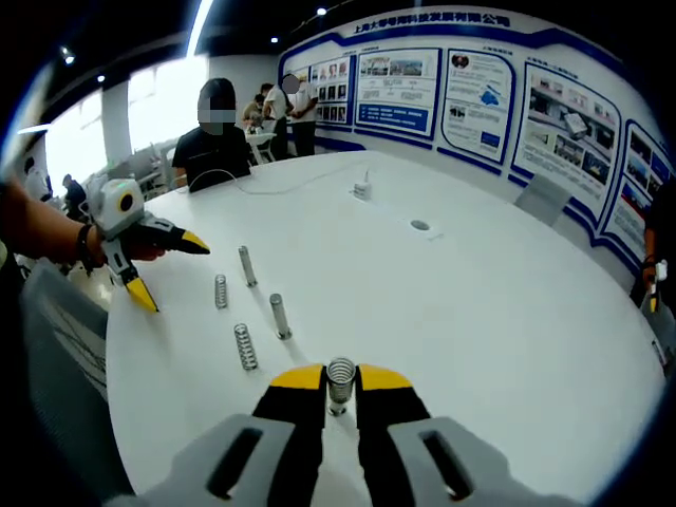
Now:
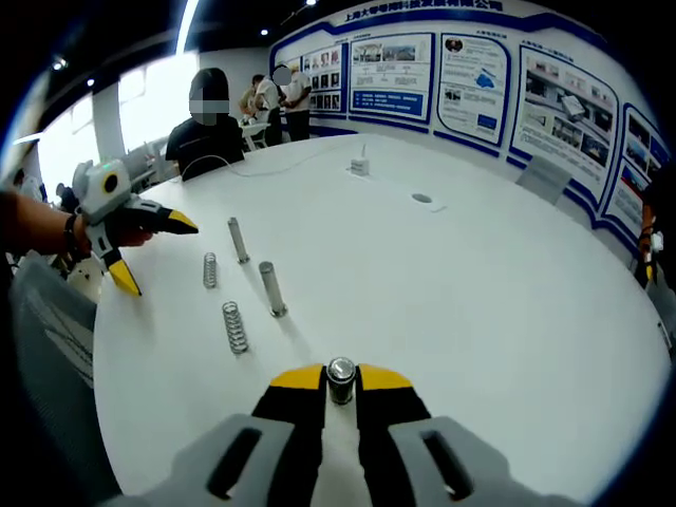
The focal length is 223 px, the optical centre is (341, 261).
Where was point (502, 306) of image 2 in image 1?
[486, 334]
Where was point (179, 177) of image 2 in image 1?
[186, 188]
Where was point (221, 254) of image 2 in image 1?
[230, 275]
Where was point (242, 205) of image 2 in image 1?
[248, 224]
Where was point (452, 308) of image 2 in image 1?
[439, 336]
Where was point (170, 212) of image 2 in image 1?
[183, 233]
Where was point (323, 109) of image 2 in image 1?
[329, 120]
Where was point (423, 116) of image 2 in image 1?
[427, 132]
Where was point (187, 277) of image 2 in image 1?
[198, 295]
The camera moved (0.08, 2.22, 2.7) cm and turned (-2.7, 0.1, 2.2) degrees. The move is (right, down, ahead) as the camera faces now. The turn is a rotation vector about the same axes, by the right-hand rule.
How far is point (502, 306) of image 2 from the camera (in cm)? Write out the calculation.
Same point in image 1: (486, 334)
Lens distortion: too large to triangulate
Estimated depth ≈ 20.5 cm
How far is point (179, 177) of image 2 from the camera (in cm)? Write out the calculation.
Same point in image 1: (186, 188)
Lens distortion: too large to triangulate
Estimated depth ≈ 59.1 cm
